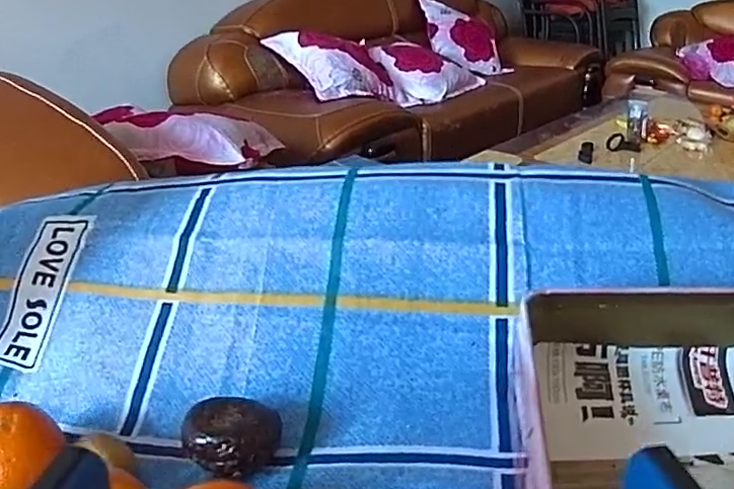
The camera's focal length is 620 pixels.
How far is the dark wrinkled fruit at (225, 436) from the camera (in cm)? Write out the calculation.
Real size ≈ 3.5 cm
Edge pixels: (182, 432), (277, 442)
Size in the image = √((277 − 182)² + (442 − 432)²) = 96 px
Distance from the camera = focal length × real size ÷ size in the image = 620 × 3.5 ÷ 96 = 22.6 cm
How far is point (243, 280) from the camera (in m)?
0.290
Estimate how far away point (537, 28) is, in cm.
359.7
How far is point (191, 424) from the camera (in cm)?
21.6
